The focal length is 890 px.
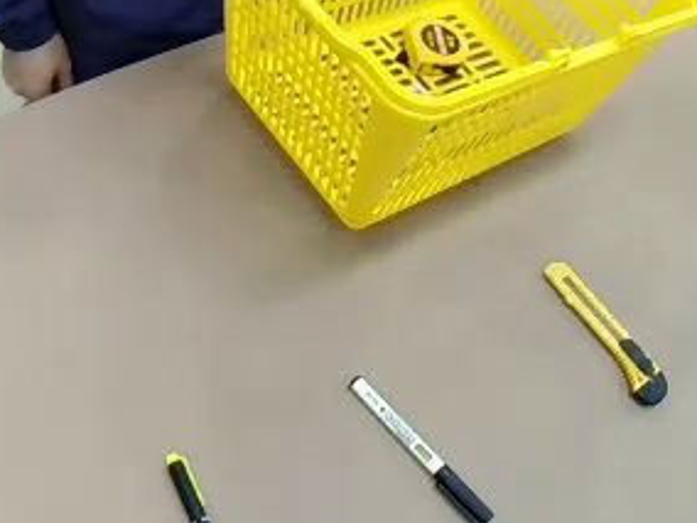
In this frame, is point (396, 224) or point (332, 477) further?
point (396, 224)

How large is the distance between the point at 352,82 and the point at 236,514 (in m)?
0.288

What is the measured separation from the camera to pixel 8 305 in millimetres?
600

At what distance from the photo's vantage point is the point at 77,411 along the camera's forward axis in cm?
57.0

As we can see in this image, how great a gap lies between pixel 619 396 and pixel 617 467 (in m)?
0.064

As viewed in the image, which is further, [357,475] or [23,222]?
[23,222]

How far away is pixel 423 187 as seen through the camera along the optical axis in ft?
2.282

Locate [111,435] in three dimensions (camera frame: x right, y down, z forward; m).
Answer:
(-0.158, 0.110, 0.567)

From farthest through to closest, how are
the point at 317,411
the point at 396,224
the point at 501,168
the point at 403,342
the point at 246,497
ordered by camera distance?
1. the point at 501,168
2. the point at 396,224
3. the point at 403,342
4. the point at 317,411
5. the point at 246,497

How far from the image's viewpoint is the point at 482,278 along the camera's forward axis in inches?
27.90

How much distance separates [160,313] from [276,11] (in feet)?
0.741

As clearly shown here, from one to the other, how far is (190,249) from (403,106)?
8.45 inches

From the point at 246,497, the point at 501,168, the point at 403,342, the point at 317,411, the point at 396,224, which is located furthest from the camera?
the point at 501,168

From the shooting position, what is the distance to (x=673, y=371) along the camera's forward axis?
70.4cm

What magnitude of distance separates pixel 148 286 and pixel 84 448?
13.1 centimetres

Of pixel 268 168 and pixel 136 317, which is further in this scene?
pixel 268 168

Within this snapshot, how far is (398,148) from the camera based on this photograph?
0.583 meters

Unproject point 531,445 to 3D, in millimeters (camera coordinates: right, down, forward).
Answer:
(133, 135, 634)

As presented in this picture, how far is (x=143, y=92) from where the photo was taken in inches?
28.88

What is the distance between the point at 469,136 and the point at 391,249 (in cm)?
11.4

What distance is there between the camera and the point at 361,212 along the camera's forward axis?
26.23 inches

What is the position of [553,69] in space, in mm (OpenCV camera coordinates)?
(137, -133, 592)

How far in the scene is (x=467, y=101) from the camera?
0.548m
